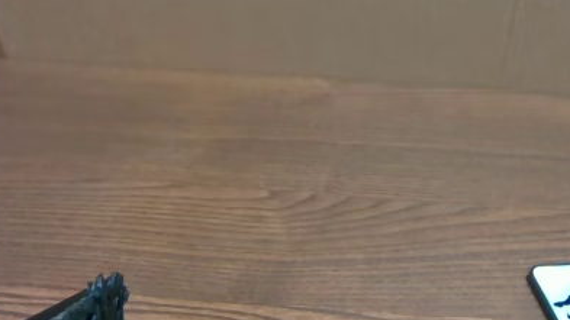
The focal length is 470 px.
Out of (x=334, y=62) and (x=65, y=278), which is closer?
(x=65, y=278)

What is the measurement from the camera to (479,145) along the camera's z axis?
0.465 metres

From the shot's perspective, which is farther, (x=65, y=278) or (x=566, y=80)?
(x=566, y=80)

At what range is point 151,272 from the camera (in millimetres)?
339

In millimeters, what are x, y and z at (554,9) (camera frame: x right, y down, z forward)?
(323, -182, 520)

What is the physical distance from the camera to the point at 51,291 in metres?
0.330

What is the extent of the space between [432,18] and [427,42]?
32 mm

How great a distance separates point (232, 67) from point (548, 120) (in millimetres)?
401

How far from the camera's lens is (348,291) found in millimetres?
314

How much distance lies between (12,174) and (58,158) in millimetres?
38

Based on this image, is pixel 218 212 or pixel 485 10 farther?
pixel 485 10

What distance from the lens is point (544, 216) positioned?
14.46 inches

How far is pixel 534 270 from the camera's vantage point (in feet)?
1.017

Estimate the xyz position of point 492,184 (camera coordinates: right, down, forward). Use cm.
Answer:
(18.8, 2.3, 40.8)

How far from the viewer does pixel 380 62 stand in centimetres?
59.5

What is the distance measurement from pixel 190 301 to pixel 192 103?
299 millimetres

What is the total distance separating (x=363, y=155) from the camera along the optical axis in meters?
0.457

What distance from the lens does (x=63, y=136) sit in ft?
1.661

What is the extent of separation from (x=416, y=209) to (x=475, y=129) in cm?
16.5

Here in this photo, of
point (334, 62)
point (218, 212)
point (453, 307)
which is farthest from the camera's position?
point (334, 62)

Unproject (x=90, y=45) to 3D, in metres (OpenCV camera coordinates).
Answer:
(-0.254, -0.153, 0.660)

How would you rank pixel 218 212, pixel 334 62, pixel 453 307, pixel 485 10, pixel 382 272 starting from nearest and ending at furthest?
pixel 453 307 → pixel 382 272 → pixel 218 212 → pixel 485 10 → pixel 334 62

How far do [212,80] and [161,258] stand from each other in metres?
0.324
